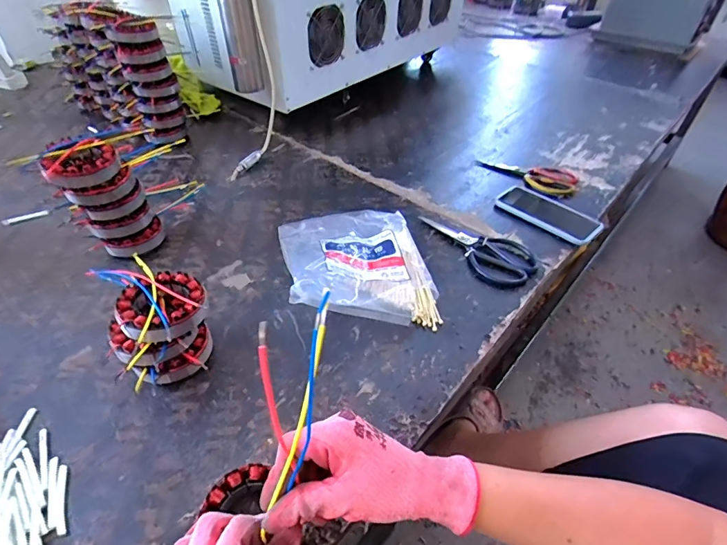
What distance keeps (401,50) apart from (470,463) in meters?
1.10

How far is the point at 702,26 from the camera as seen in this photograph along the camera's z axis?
119.5cm

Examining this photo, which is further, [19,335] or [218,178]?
[218,178]

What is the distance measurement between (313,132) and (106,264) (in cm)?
52.4

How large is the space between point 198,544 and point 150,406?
0.647 feet

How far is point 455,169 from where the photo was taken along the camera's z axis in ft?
2.77

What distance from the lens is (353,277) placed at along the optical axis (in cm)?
54.1

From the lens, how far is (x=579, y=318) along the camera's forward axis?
4.107 ft

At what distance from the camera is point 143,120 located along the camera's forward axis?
2.759 ft

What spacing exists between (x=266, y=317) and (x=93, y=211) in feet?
0.92

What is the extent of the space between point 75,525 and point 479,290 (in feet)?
1.67

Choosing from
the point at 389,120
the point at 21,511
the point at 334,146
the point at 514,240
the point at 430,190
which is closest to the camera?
the point at 21,511

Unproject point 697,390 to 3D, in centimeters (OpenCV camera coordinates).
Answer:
(88.0, 31.0, 108.6)

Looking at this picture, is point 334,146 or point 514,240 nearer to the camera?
point 514,240

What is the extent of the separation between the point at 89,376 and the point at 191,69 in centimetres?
83.0

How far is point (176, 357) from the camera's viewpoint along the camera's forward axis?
0.45 meters

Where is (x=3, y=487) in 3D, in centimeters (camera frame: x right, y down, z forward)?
(-32.3, 19.3, 36.7)

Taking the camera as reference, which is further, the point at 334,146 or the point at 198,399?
the point at 334,146

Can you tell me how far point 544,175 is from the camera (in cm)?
80.6

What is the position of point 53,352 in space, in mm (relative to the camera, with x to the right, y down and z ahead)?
(-370, 95, 489)

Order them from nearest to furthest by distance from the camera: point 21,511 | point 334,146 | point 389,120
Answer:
point 21,511 → point 334,146 → point 389,120

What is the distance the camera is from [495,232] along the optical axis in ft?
2.20

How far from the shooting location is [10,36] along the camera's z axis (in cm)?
113.3
